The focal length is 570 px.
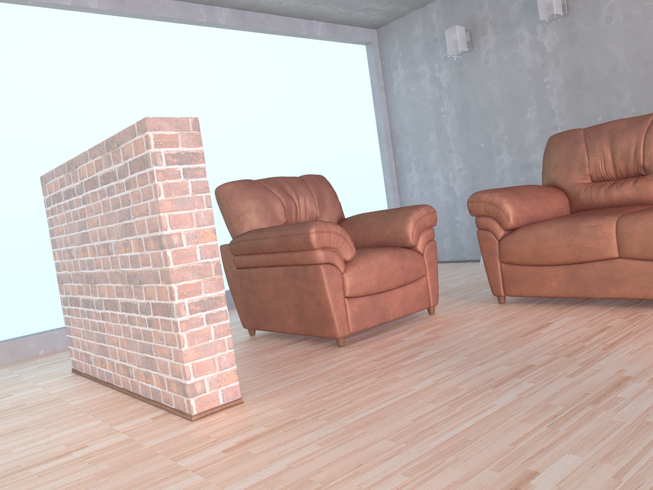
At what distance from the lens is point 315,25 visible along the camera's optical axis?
211 inches

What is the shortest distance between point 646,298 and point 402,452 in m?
1.72

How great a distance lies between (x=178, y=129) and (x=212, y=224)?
36cm

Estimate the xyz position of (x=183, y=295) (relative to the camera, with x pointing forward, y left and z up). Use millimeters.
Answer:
(1966, 498, -174)

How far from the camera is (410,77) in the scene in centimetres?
563

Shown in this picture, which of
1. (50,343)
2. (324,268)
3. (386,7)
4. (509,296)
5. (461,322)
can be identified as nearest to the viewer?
(324,268)

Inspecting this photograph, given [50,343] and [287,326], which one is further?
[50,343]

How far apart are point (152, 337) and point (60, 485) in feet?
2.13

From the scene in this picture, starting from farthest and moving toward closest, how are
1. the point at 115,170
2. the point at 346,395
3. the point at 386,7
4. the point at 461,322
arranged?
1. the point at 386,7
2. the point at 461,322
3. the point at 115,170
4. the point at 346,395

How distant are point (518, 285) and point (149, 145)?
82.4 inches

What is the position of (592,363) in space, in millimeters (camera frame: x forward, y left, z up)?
(1967, -926, -414)

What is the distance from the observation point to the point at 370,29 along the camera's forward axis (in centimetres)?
582

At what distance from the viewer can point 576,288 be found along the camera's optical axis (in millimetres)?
2836

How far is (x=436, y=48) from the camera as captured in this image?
5351mm

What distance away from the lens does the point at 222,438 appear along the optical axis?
5.80ft

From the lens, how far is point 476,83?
200 inches

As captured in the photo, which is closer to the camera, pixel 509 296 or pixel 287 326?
pixel 287 326

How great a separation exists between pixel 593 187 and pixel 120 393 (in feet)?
9.20

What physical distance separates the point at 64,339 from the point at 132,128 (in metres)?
2.33

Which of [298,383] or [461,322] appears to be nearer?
[298,383]

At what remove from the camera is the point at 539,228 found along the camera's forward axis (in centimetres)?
294

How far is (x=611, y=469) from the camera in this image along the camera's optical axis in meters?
1.25

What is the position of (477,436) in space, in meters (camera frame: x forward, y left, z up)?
(1.51, -0.40, -0.51)
